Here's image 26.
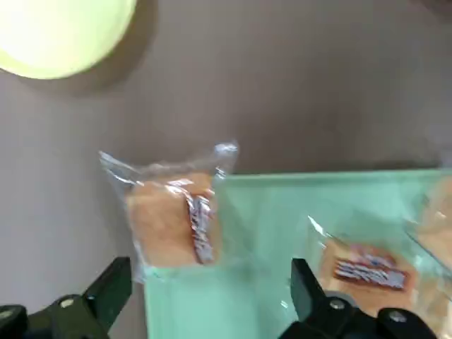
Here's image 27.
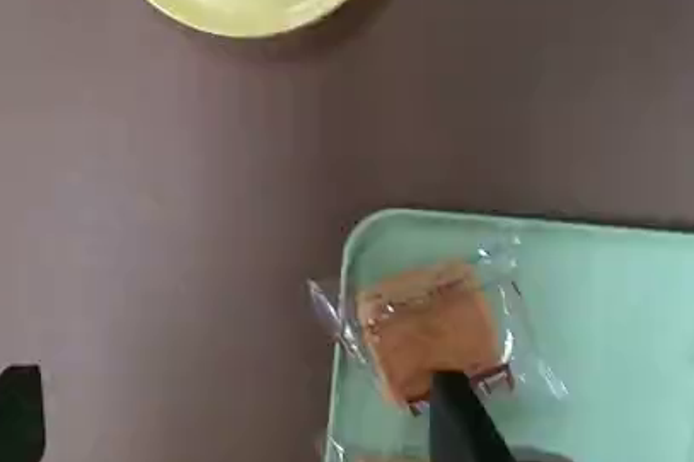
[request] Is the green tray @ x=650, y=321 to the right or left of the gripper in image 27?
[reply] right
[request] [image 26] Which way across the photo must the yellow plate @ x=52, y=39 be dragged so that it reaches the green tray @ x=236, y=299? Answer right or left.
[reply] right
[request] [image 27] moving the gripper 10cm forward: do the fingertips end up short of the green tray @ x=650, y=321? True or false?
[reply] true
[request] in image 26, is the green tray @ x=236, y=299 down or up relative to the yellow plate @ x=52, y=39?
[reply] down
